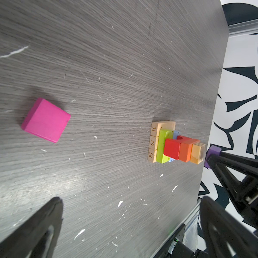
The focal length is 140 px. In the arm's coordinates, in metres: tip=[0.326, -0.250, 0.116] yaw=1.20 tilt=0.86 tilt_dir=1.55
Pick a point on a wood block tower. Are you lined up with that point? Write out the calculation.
Wood block tower: at (177, 146)
Spot straight below the gripper: (61, 159)
Offset right in the image: about 0.175 m
Offset up in the image: about -0.020 m, ignoring height (the point only appears above the landing spot because of the viewpoint)
Image right, in the arm's axes = (cos(yaw), sin(yaw)) = (cos(1.20), sin(1.20)) = (0.362, 0.932)
Image up, in the arm's axes = (-sin(yaw), cos(yaw)) = (-0.932, 0.362)
Move = offset right * image right + offset up * image up = 0.175 * (0.362, 0.932) + (-0.020) * (-0.932, 0.362) = (0.082, 0.156) m
New position = tip + move = (0.326, -0.250) + (0.082, 0.156) = (0.408, -0.094) m
Length of the move = sqrt(0.082^2 + 0.156^2) = 0.176 m
Lined up (within 0.02 m)? 0.176 >= 0.02, so no
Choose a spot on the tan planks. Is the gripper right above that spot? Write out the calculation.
Tan planks: at (153, 143)
Spot straight below the gripper: (61, 159)
Offset right in the image: about 0.168 m
Offset up in the image: about -0.024 m, ignoring height (the point only appears above the landing spot because of the viewpoint)
Image right, in the arm's axes = (cos(yaw), sin(yaw)) = (cos(1.20), sin(1.20)) = (0.362, 0.932)
Image up, in the arm's axes = (-sin(yaw), cos(yaw)) = (-0.932, 0.362)
Move = offset right * image right + offset up * image up = 0.168 * (0.362, 0.932) + (-0.024) * (-0.932, 0.362) = (0.083, 0.148) m
New position = tip + move = (0.326, -0.250) + (0.083, 0.148) = (0.409, -0.102) m
Length of the move = sqrt(0.083^2 + 0.148^2) = 0.170 m
Lined up (within 0.02 m)? 0.170 >= 0.02, so no
